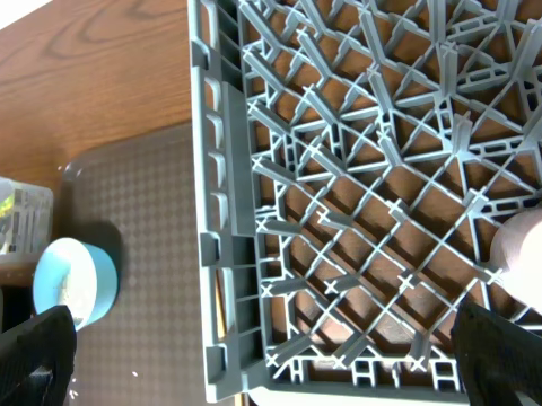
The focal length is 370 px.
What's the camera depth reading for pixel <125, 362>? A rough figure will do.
46 cm
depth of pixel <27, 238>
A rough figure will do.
51 cm
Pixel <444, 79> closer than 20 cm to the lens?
No
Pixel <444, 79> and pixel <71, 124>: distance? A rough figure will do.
53 cm
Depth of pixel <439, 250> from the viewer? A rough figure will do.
32 cm
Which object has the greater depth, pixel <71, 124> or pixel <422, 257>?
Pixel <71, 124>
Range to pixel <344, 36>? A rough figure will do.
37 cm
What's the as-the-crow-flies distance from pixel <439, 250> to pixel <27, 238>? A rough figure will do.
53 cm
